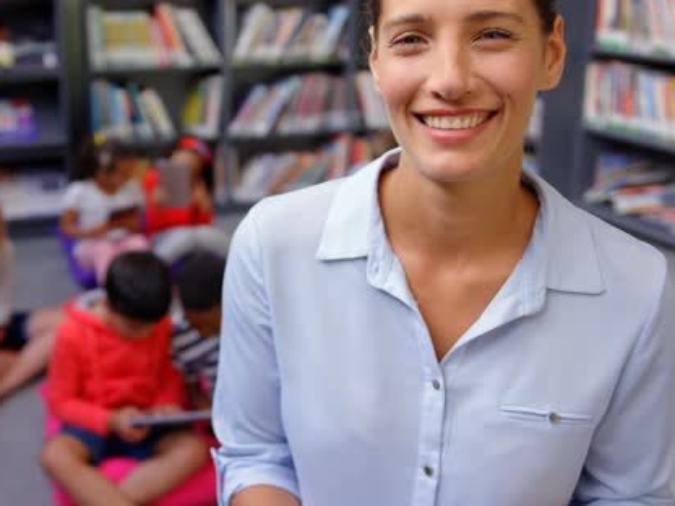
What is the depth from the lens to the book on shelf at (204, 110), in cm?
505.9
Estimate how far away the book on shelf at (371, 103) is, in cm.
524.2
